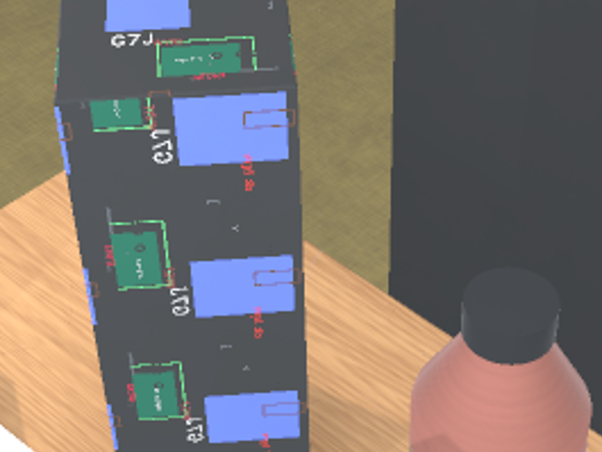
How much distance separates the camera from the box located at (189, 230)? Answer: 20.0 inches
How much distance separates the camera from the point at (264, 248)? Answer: 20.4 inches
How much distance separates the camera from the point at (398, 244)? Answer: 41.8 inches
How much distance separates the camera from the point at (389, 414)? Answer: 25.7 inches
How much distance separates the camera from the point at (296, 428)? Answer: 22.9 inches
